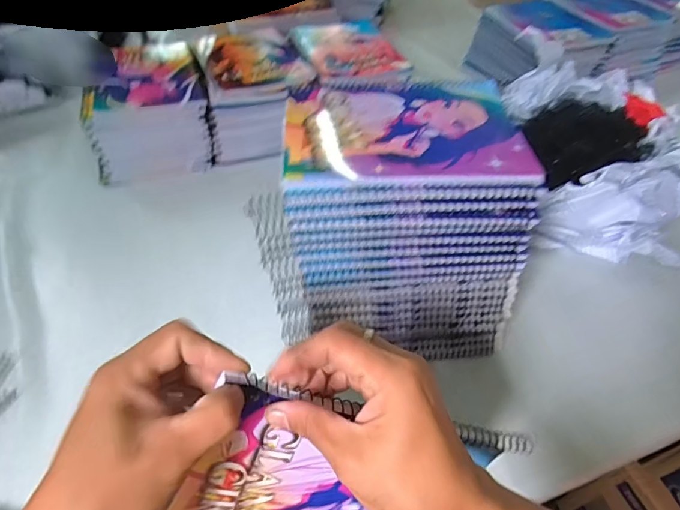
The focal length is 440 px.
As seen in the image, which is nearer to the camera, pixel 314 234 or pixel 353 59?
pixel 314 234

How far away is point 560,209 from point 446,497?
42.7 cm

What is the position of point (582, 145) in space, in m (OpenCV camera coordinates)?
(0.302, -0.137, 0.544)

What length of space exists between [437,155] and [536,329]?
0.900 ft

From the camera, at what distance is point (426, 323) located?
0.43 metres

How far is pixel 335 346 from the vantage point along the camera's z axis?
0.699ft

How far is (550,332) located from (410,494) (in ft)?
1.22

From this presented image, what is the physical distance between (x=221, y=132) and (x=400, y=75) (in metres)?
0.29

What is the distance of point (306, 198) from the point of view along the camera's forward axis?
0.32 m

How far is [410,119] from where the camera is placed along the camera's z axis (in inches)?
15.00

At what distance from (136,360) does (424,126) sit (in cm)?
28.5

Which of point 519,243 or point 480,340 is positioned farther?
point 480,340

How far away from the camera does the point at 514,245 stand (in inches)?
14.46

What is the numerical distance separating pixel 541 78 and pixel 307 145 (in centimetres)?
49.8

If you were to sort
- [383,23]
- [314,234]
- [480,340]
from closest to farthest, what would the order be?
[314,234] < [480,340] < [383,23]

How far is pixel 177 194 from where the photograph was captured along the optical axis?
65.9 cm

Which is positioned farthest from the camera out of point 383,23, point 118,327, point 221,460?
point 383,23

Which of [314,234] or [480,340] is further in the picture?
[480,340]

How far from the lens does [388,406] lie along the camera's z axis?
201 millimetres

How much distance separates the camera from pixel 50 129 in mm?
724

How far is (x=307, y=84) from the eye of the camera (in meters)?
0.66

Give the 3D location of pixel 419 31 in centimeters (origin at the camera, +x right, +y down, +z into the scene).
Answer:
(19.7, -55.0, 107.4)

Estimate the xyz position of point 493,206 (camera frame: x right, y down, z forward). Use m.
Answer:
(0.118, -0.038, 0.335)
